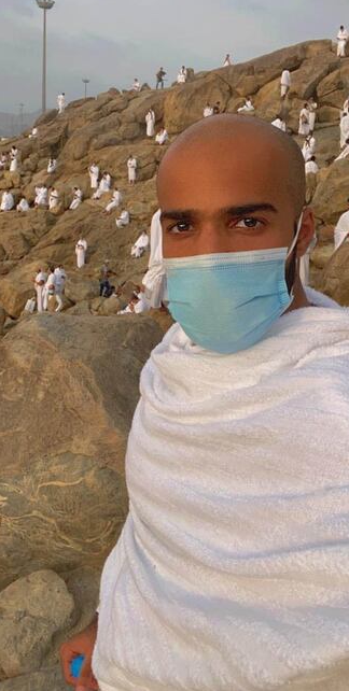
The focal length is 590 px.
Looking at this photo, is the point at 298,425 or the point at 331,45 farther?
the point at 331,45

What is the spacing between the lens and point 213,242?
1.13 metres

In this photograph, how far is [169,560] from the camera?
1.13 meters

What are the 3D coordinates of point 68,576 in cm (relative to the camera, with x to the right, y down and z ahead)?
(-51, 111, 288)

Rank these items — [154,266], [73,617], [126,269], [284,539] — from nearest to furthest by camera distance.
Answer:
[284,539] < [73,617] < [154,266] < [126,269]

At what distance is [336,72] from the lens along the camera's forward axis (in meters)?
26.3

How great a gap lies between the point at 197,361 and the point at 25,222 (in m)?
26.3

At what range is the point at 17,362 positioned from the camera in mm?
3173

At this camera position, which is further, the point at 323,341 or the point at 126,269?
the point at 126,269

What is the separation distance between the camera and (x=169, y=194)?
1166 mm

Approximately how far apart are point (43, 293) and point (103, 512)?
1670 cm

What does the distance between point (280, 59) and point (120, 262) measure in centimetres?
1425

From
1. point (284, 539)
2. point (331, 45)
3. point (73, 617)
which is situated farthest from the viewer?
point (331, 45)

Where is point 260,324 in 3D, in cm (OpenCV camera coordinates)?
(17, -4, 115)

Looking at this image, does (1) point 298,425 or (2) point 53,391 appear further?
(2) point 53,391

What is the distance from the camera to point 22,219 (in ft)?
86.0

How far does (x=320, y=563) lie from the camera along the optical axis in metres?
0.93

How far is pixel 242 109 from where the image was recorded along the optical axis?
25.9 m

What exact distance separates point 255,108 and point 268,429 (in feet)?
92.8

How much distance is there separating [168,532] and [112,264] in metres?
22.1

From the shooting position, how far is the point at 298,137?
24.2m

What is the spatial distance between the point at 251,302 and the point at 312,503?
0.39 m

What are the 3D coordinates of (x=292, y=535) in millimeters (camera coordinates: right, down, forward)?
(193, 310, 977)
